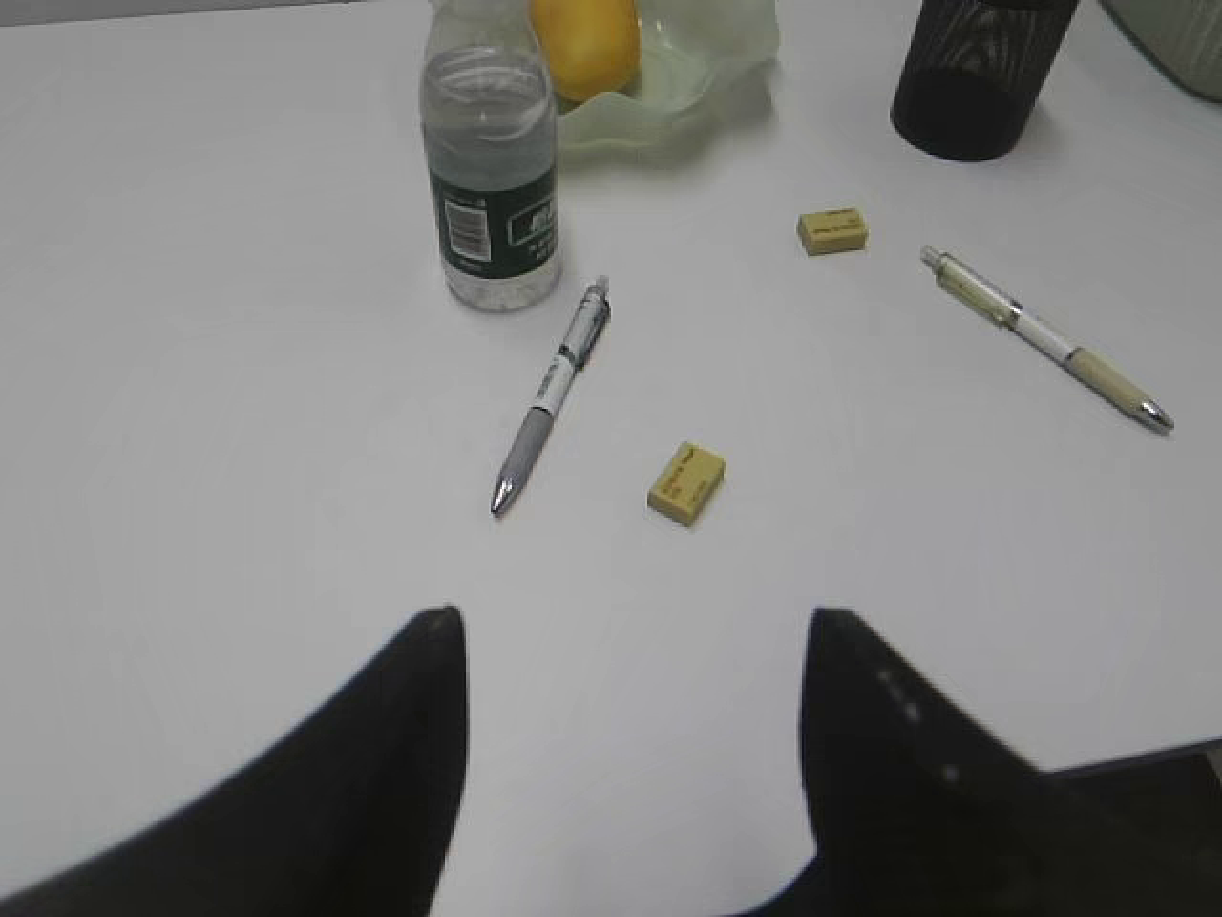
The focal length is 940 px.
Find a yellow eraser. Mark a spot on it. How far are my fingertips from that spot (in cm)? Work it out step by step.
Where the fingertips would meet: pixel (628, 670), depth ~ 12.0 cm
Yellow eraser: pixel (694, 472), depth ~ 40.4 cm
Ahead = object depth - fingertip depth = 40.4 - 12.0 = 28.4 cm
Right of the fingertips ~ 3.3 cm
Down from the fingertips ~ -1.0 cm
Distance = sqrt(ahead**2 + right**2 + down**2) = sqrt(28.4**2 + 3.3**2 + (-1.0)**2) = 28.6 cm
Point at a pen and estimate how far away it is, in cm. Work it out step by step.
Position in the image: (961, 281)
Edge pixels: (920, 253), (1171, 426)
Size in pixels = sqrt((1171 - 920)**2 + (426 - 253)**2) = 305 px
Actual size ~ 14.7 cm
Depth = focal length * actual size / size in pixels = 940 * 14.7 / 305 = 45.3 cm
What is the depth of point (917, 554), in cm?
39.4
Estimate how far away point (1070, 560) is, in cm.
39.4
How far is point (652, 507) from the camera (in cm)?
40.5
